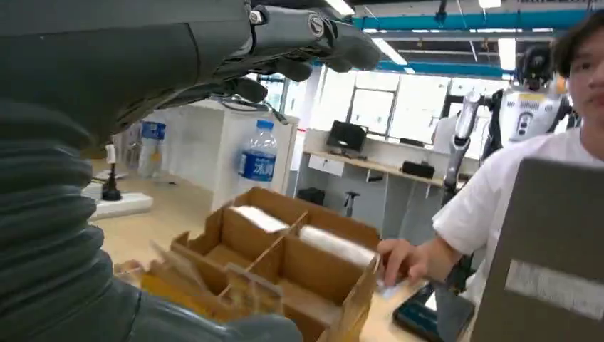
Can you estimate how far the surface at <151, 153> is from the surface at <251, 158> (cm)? approx 50.4 centimeters
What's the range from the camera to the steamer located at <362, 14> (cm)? I can't find the steamer in this picture.
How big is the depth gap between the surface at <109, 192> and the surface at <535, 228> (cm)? The surface at <109, 192> is 27.6 centimeters farther back.
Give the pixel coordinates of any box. <285, 250>
